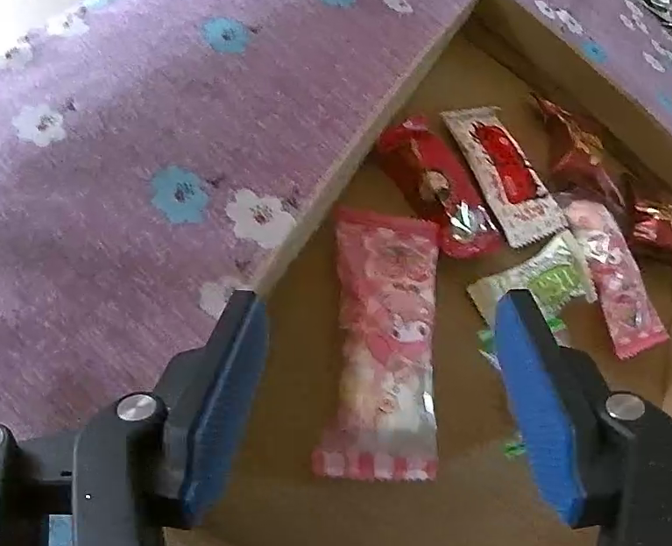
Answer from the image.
the surface at (441,425) distance from viewpoint	189 millimeters
the surface at (269,367) camera depth	175 millimeters
less depth (the surface at (278,479) vs the surface at (335,60))	the surface at (278,479)
